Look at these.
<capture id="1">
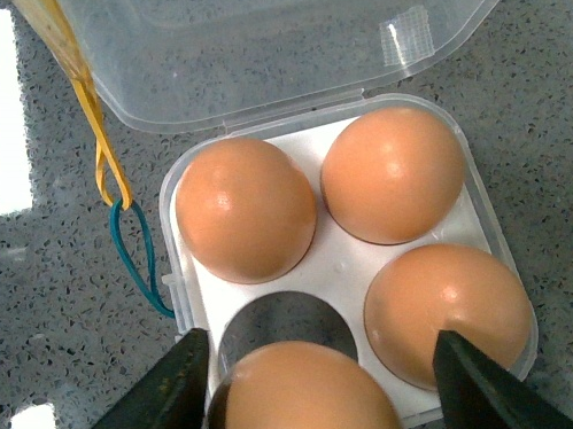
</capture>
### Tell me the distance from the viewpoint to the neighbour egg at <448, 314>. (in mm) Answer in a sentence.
It's 113 mm away.

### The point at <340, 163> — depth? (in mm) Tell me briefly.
Approximately 134 mm.

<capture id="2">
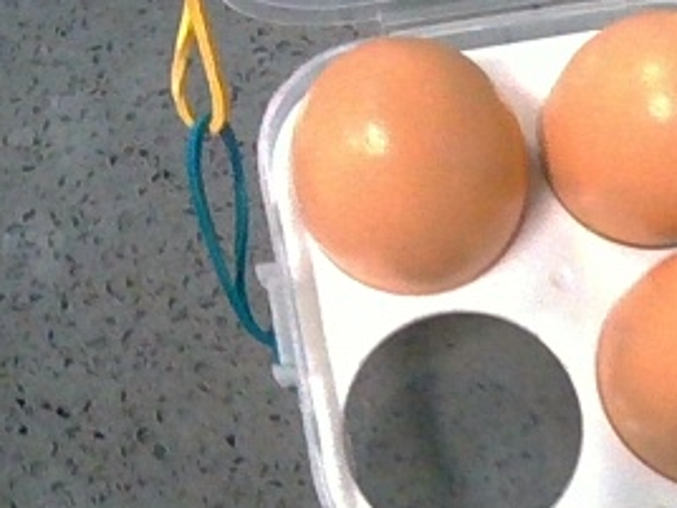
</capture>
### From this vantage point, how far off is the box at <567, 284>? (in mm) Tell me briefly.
179 mm, roughly.

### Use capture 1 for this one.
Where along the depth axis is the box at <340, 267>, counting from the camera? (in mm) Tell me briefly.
About 142 mm from the camera.

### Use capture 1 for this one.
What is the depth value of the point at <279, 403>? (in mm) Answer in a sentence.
The point at <279, 403> sits about 78 mm away.

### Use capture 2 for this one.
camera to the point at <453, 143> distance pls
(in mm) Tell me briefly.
About 161 mm.

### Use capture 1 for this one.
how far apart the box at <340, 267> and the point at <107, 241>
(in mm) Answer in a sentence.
They're about 91 mm apart.

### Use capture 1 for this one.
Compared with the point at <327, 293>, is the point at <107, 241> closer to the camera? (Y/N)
N

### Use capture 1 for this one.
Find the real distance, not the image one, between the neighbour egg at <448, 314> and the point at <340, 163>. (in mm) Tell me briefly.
Around 51 mm, point to point.

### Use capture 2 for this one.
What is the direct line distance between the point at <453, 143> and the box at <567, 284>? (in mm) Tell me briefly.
Somewhere around 37 mm.

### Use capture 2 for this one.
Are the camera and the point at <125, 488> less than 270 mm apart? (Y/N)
Y

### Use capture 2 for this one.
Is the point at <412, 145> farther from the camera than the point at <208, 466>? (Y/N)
N

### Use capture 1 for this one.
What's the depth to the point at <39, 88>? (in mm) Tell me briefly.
About 192 mm.

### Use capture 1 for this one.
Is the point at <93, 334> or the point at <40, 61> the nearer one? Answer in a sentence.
The point at <93, 334> is closer to the camera.

